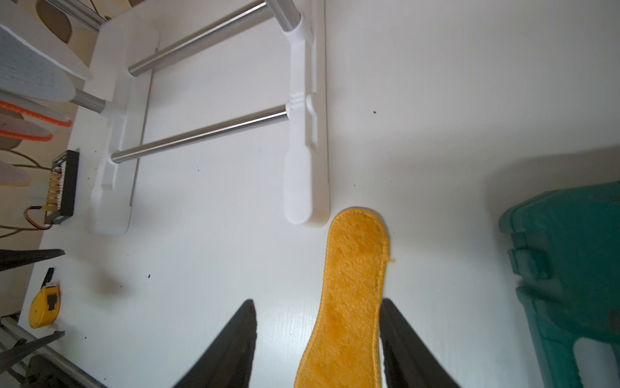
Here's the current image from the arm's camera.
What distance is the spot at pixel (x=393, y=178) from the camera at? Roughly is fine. 0.21 metres
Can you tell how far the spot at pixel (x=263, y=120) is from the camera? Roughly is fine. 0.29 metres
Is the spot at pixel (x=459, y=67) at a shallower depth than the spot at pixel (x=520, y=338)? no
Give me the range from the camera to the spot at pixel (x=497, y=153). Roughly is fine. 0.18 metres
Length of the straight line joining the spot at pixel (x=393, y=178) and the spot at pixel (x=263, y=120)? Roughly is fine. 0.18 metres
